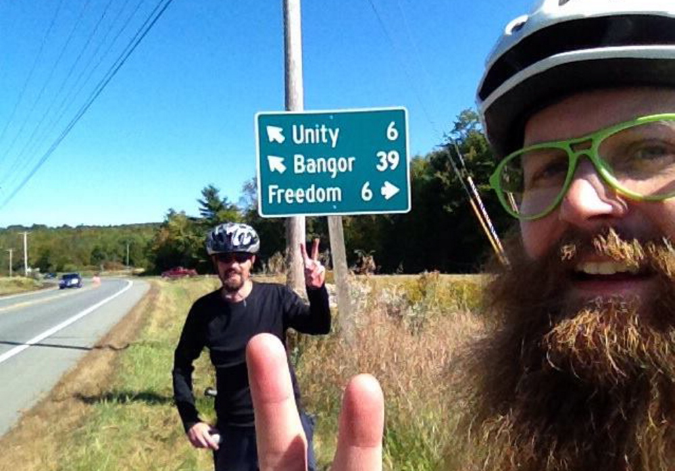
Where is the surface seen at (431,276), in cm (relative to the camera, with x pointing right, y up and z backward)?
(174, -75, -1273)

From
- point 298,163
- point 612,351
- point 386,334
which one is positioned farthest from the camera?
point 386,334

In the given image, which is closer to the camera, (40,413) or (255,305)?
(255,305)

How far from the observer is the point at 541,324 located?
3.48 feet

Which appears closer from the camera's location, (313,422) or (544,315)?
(544,315)

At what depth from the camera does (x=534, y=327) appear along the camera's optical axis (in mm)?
1075

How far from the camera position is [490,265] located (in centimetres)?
138

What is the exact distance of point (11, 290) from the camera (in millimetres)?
51938

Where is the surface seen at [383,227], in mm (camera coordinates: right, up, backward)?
(2688, 474, -40188)

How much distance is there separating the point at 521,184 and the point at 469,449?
489 mm

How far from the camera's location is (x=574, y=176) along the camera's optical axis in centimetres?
104

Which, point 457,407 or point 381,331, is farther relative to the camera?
point 381,331

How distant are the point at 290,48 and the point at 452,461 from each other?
19.5ft

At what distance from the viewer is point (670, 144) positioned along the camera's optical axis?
998mm

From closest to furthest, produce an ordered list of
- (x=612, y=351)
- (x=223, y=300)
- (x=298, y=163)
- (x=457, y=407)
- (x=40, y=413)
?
(x=612, y=351), (x=457, y=407), (x=223, y=300), (x=298, y=163), (x=40, y=413)

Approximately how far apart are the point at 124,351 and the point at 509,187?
38.6 ft

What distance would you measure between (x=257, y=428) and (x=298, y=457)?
75mm

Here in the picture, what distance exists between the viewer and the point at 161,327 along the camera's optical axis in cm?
1630

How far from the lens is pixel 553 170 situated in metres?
1.14

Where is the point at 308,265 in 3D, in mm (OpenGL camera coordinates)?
(-157, -160, -3701)

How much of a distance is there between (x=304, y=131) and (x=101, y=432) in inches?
138

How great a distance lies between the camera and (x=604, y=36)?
3.34 feet

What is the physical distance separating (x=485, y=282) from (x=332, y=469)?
1.96 ft
